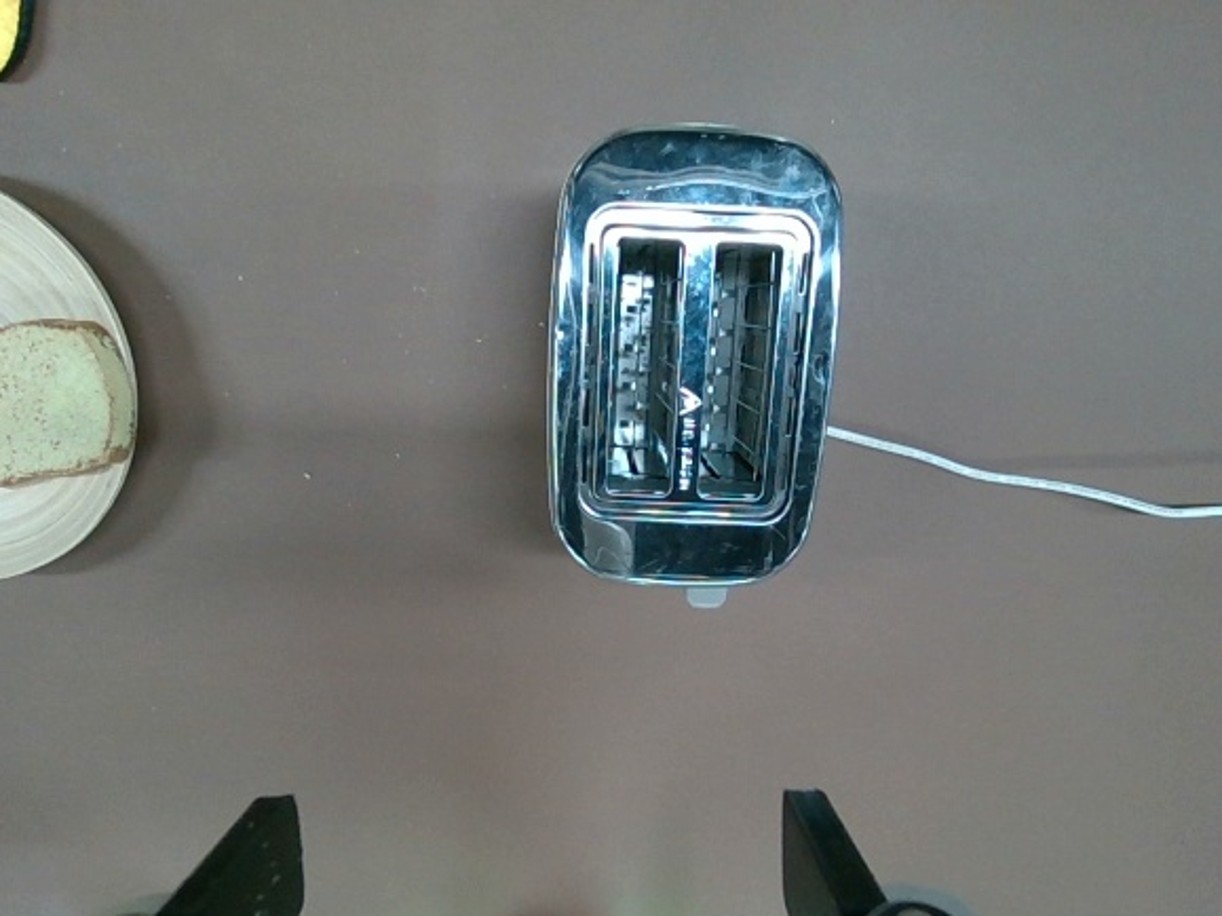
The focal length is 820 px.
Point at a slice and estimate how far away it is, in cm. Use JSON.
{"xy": [45, 395], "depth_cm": 57.8}
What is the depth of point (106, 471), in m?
0.59
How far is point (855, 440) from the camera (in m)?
0.63
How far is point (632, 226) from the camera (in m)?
0.42
